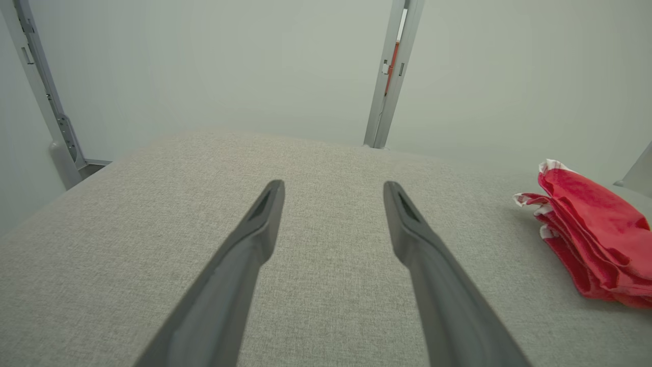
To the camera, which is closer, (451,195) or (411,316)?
(411,316)

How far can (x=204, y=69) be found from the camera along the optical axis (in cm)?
70.3

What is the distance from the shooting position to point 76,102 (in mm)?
742

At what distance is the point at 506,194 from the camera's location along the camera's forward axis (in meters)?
0.38

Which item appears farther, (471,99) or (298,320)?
(471,99)

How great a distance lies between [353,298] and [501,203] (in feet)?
0.92

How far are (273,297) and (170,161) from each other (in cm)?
26.6

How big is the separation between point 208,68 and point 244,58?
0.359ft

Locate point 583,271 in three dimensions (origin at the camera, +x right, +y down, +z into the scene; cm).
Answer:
(26.3, 9.8, 23.9)

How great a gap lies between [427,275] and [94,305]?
0.24 m

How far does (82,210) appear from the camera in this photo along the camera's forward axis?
0.851 ft

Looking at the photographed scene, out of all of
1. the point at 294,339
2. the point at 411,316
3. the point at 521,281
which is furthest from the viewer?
the point at 521,281

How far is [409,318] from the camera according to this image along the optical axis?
19.8cm

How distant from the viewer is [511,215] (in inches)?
12.87

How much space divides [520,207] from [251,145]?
423 millimetres

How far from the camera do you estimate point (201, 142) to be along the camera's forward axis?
41.9cm

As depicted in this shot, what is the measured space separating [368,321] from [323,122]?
25.67 inches

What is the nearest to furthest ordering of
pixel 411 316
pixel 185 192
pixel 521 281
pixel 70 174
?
pixel 411 316
pixel 521 281
pixel 185 192
pixel 70 174

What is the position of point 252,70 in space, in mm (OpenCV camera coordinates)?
(-207, -300, 706)

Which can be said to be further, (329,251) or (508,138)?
(508,138)

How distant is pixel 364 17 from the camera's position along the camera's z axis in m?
0.64

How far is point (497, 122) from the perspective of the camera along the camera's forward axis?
0.78 meters

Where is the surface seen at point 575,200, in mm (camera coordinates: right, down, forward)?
(294, 30, 281)
